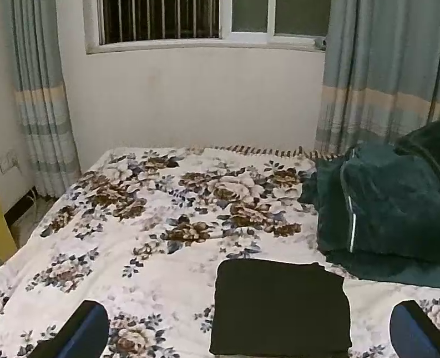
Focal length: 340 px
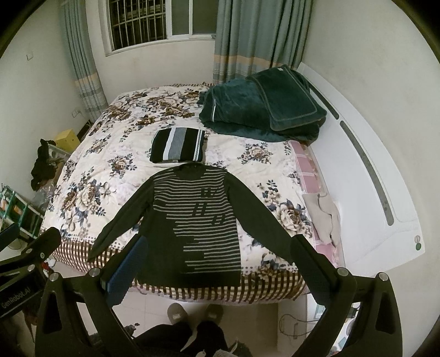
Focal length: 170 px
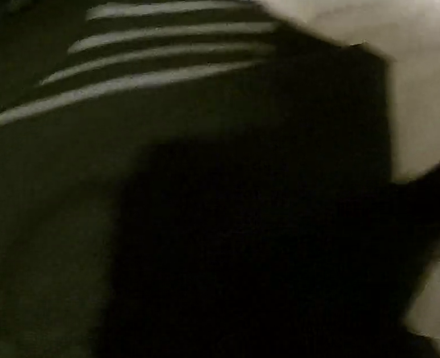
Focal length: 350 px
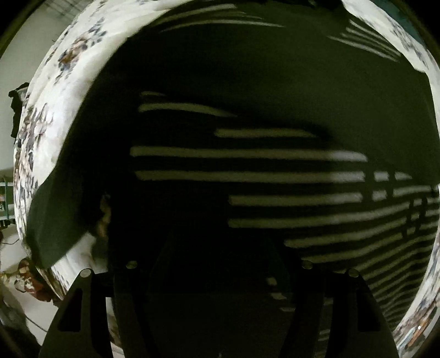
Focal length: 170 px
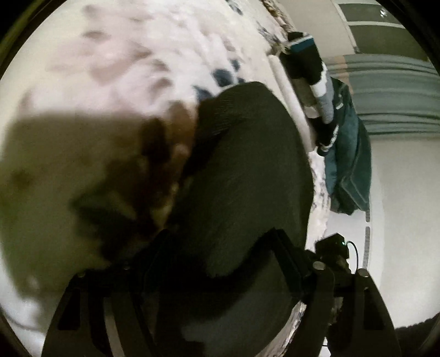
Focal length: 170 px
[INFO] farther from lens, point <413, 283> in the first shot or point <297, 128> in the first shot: point <297, 128> in the first shot
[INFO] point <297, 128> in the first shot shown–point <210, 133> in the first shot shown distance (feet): 2
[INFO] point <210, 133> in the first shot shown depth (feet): 9
